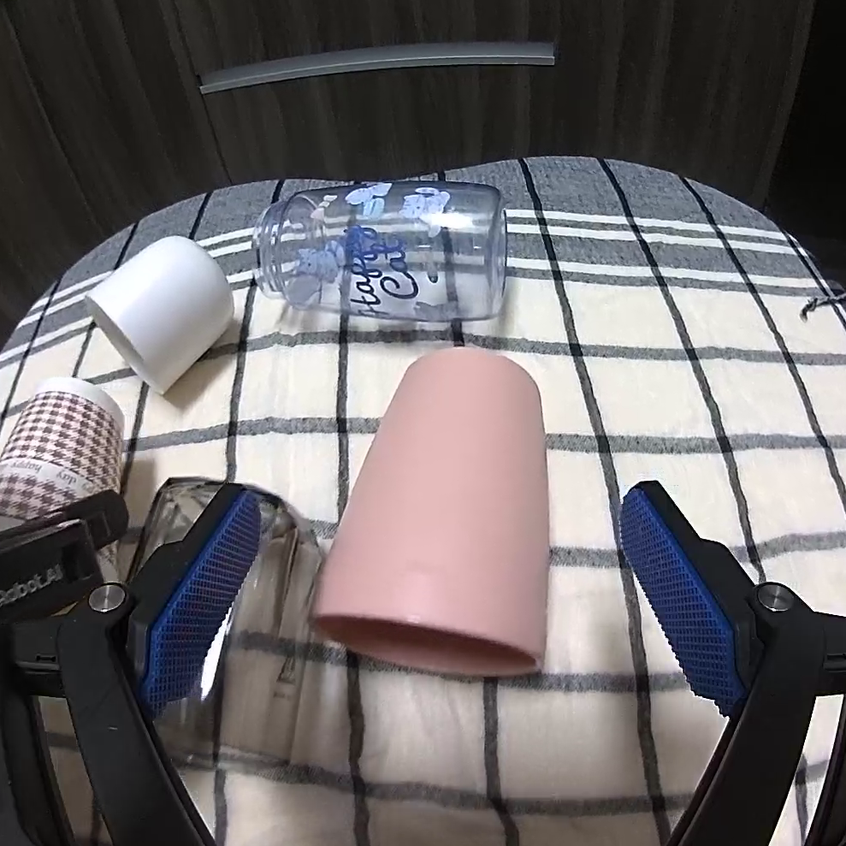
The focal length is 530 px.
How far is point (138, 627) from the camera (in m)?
0.07
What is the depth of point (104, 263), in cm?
35.0
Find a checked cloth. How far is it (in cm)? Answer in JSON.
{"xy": [689, 376], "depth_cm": 24.6}
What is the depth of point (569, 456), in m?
0.23
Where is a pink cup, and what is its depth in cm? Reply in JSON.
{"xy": [440, 520], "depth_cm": 14.2}
